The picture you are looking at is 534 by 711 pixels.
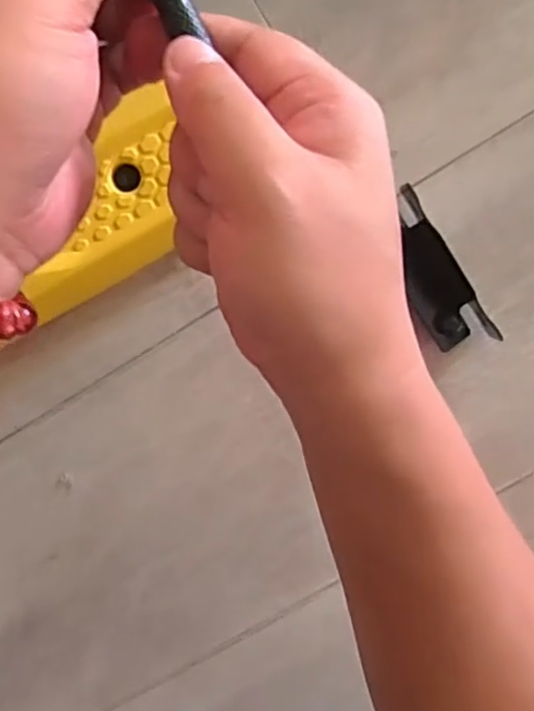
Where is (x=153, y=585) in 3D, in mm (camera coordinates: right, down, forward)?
(-77, 155, 440)

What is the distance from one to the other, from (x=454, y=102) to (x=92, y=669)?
1.481 feet

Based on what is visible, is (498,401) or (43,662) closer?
(498,401)

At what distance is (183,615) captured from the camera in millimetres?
445

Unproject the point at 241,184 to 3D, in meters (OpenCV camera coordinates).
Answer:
(-0.007, -0.046, 0.167)

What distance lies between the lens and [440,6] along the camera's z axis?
1.233 ft

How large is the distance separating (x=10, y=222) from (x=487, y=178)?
30.9 cm

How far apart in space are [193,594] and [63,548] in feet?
0.31

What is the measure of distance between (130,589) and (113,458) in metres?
0.09

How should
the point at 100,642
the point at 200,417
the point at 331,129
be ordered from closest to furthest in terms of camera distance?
the point at 331,129, the point at 200,417, the point at 100,642

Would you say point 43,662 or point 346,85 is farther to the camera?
point 43,662

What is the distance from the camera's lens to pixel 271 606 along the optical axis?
42.9cm

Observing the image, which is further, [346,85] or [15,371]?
[15,371]

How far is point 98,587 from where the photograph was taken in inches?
17.53

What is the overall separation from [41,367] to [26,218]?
0.902 ft

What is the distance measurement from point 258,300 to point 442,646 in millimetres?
143

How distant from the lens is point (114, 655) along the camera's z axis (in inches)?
18.09

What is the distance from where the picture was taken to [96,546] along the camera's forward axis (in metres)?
0.44

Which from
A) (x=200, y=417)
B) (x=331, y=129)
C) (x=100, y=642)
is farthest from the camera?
(x=100, y=642)

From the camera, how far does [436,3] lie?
0.38m

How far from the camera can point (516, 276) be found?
0.40 m

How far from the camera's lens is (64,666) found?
0.46 meters

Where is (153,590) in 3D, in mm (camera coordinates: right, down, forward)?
(-77, 158, 442)
